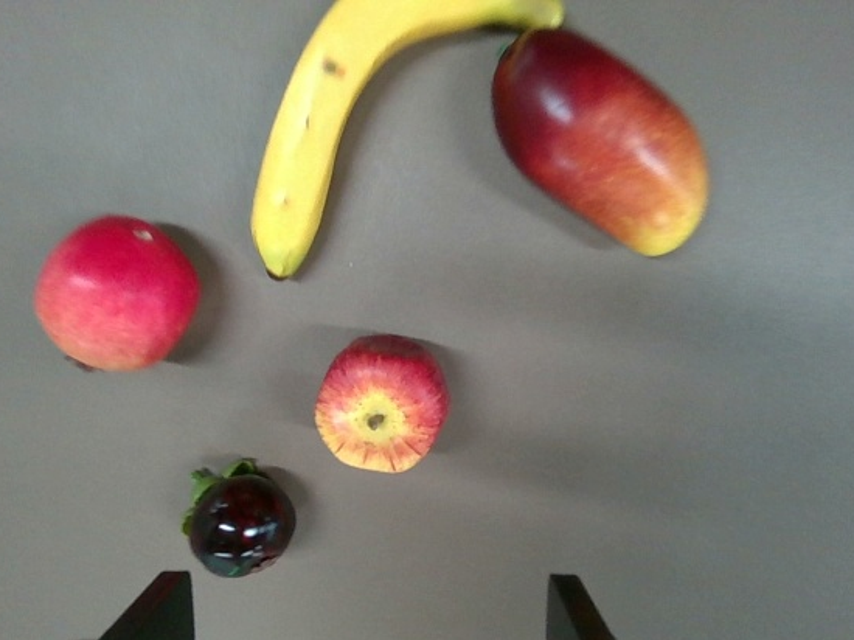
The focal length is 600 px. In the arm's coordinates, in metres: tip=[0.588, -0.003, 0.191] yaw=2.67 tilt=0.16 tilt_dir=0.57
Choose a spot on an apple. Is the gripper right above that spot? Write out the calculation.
Apple: at (382, 403)
Going straight down, the gripper lands at: (408, 444)
Gap right in the image: about -0.012 m
Gap up in the image: about 0.022 m
Image right, in the arm's axes = (cos(yaw), sin(yaw)) = (cos(2.67), sin(2.67)) = (-0.891, 0.454)
Image up, in the arm's axes = (-sin(yaw), cos(yaw)) = (-0.454, -0.891)
Move = gap right * image right + gap up * image up = -0.012 * (-0.891, 0.454) + 0.022 * (-0.454, -0.891) = (0.001, -0.025) m
Target = tip + move = (0.588, -0.003) + (0.001, -0.025) = (0.589, -0.028) m
Length of the move = sqrt(0.001^2 + (-0.025)^2) = 0.025 m
Lined up (within 0.02 m)? 0.025 >= 0.02, so no
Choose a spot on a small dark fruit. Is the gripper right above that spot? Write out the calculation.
Small dark fruit: at (238, 527)
Going straight down, the gripper lands at: (408, 444)
Gap right in the image: about -0.097 m
Gap up in the image: about -0.055 m
Image right, in the arm's axes = (cos(yaw), sin(yaw)) = (cos(2.67), sin(2.67)) = (-0.891, 0.454)
Image up, in the arm's axes = (-sin(yaw), cos(yaw)) = (-0.454, -0.891)
Move = gap right * image right + gap up * image up = -0.097 * (-0.891, 0.454) + (-0.055) * (-0.454, -0.891) = (0.111, 0.005) m
Target = tip + move = (0.588, -0.003) + (0.111, 0.005) = (0.699, 0.002) m
Length of the move = sqrt(0.111^2 + 0.005^2) = 0.111 m
Lined up (within 0.02 m)? 0.111 >= 0.02, so no
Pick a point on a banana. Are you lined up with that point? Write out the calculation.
Banana: at (359, 31)
Going straight down, the gripper lands at: (408, 444)
Gap right in the image: about -0.021 m
Gap up in the image: about 0.191 m
Image right, in the arm's axes = (cos(yaw), sin(yaw)) = (cos(2.67), sin(2.67)) = (-0.891, 0.454)
Image up, in the arm's axes = (-sin(yaw), cos(yaw)) = (-0.454, -0.891)
Move = gap right * image right + gap up * image up = -0.021 * (-0.891, 0.454) + 0.191 * (-0.454, -0.891) = (-0.068, -0.180) m
Target = tip + move = (0.588, -0.003) + (-0.068, -0.180) = (0.520, -0.183) m
Length of the move = sqrt((-0.068)^2 + (-0.180)^2) = 0.192 m
Lined up (within 0.02 m)? 0.192 >= 0.02, so no
